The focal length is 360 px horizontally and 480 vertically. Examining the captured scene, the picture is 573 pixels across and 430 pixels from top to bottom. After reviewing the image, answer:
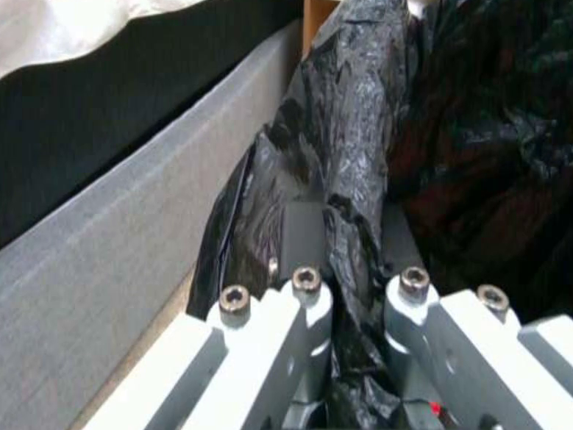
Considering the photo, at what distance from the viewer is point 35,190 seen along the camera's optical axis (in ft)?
1.11

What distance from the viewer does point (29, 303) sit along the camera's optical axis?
0.34 m

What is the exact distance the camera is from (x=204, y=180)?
58.6cm

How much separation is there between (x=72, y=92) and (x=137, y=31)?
0.11m

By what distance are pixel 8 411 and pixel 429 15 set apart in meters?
0.43

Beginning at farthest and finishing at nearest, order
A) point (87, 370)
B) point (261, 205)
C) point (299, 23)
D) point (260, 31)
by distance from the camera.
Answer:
point (299, 23) → point (260, 31) → point (87, 370) → point (261, 205)

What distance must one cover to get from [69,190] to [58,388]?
0.525 ft

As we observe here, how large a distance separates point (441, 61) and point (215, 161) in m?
0.50

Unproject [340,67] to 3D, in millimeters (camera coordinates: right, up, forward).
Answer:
(18, 36, 115)

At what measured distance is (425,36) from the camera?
0.414 feet

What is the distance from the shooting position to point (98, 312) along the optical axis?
0.42 meters

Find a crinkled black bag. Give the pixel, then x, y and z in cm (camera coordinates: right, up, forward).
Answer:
(510, 101), at (11.2, 4.2, 17.0)

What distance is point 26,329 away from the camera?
347 millimetres

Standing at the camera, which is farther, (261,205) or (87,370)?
(87,370)

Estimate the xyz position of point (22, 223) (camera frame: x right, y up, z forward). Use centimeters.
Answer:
(-23.6, -0.5, 33.0)

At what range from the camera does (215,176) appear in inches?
24.42

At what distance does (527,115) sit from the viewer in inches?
6.82

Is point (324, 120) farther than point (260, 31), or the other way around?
point (260, 31)
